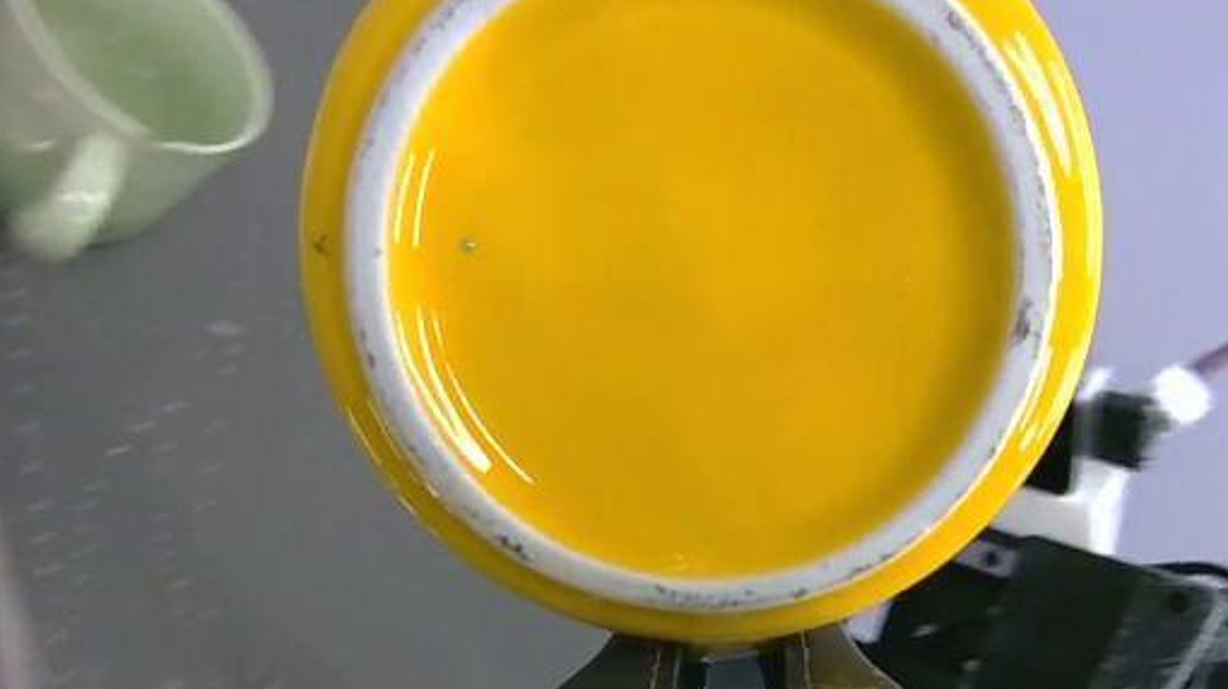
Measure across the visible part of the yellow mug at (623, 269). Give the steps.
Physical size ≈ 7.7 cm
Endpoints: (304, 269), (1099, 269)
Size in pixels = 1099 - 304 = 795 px
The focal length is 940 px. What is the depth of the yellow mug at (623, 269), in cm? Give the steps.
Depth = focal length * physical size / size in pixels = 940 * 7.7 / 795 = 9.1 cm
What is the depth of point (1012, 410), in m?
0.09
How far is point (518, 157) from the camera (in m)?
0.09
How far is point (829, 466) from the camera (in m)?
0.10
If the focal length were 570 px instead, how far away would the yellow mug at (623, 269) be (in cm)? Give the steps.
Depth = focal length * physical size / size in pixels = 570 * 7.7 / 795 = 5.5 cm
